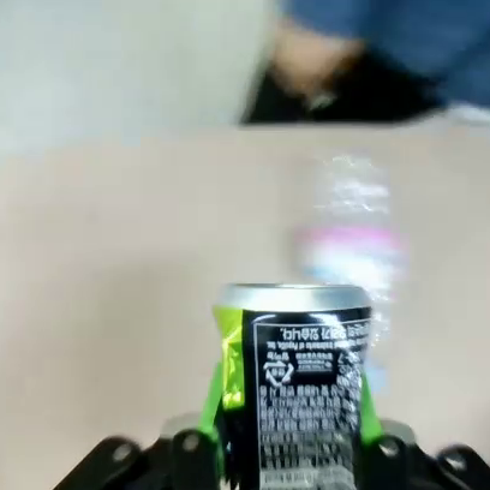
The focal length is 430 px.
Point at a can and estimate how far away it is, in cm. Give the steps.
Location: (294, 340)
Edge pixels: (223, 413), (360, 413)
Size in pixels = 360 - 223 = 137 px
True size ≈ 3.9 cm
Depth = focal length * true size / size in pixels = 430 * 3.9 / 137 = 12.2 cm
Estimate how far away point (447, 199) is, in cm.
34.5
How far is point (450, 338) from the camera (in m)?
0.344
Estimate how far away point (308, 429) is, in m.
0.121
